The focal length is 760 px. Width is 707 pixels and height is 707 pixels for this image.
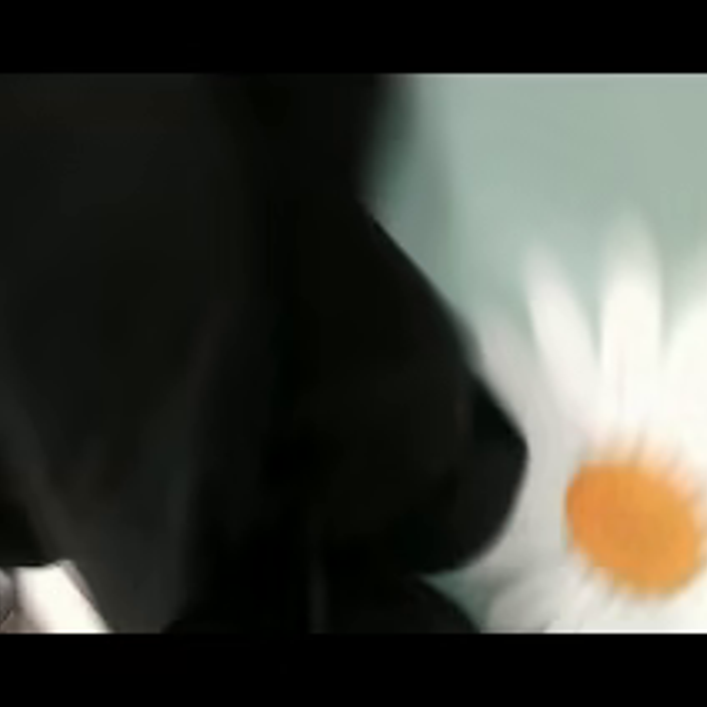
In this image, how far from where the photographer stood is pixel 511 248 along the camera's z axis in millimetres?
194

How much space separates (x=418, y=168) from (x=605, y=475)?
92 millimetres

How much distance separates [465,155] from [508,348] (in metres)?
0.05

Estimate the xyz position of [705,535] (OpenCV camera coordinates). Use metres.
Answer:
(0.082, 0.043, 0.185)

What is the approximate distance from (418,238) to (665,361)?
0.07 meters

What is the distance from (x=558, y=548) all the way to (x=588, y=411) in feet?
0.14

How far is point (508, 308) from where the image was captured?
0.20m

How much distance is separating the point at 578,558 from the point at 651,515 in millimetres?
28

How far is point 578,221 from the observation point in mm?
180

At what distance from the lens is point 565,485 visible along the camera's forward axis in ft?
0.68

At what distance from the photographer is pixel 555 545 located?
215mm

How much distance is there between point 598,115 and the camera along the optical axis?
0.17 m

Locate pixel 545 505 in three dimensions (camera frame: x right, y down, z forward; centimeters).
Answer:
(5.2, 4.2, 21.2)

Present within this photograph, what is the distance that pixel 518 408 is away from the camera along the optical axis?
0.681ft

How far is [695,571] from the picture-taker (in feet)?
0.62

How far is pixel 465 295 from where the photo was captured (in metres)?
0.21

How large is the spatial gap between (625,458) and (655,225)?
58 millimetres

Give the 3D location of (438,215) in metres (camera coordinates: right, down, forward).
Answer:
(0.022, -0.036, 0.204)
